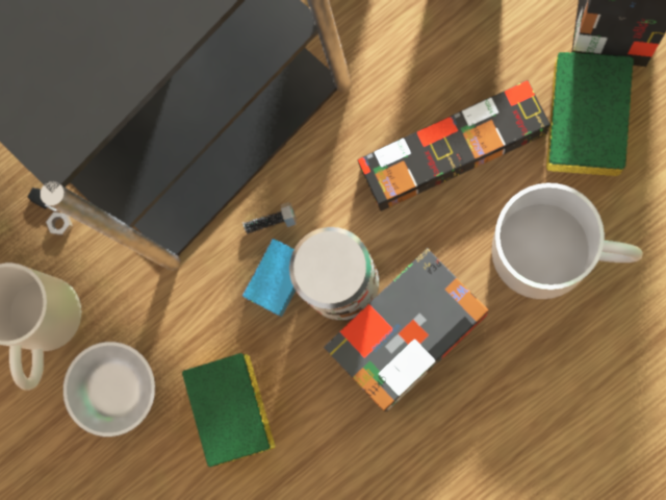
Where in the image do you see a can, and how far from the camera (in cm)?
(334,273), 95.0 cm

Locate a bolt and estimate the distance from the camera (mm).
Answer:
[273,219], 1072 mm

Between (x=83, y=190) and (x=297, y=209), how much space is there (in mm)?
228

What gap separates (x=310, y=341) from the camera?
42.01 inches

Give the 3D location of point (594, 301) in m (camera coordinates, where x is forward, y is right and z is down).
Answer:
(1.049, 0.229, 0.045)

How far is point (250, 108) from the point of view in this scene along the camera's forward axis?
109.2cm

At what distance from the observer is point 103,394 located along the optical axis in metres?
1.073

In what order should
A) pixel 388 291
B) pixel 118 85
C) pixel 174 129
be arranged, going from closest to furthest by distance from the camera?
pixel 118 85 → pixel 174 129 → pixel 388 291

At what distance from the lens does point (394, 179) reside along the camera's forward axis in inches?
41.02

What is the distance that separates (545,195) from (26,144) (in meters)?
0.458

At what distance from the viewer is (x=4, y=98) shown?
2.505ft

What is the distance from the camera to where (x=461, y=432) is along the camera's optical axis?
104.4 cm

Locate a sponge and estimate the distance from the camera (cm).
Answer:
[590,114], 103.7 cm

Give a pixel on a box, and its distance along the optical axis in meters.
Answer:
(454, 145), 1.041 meters

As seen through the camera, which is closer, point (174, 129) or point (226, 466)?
point (174, 129)

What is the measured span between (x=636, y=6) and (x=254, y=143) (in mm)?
357

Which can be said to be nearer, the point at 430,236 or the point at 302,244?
the point at 302,244

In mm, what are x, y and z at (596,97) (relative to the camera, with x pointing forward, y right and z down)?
(1038, 229, -132)

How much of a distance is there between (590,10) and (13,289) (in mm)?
558

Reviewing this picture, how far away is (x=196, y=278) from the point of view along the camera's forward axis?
108.4cm

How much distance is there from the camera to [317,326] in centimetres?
106.8
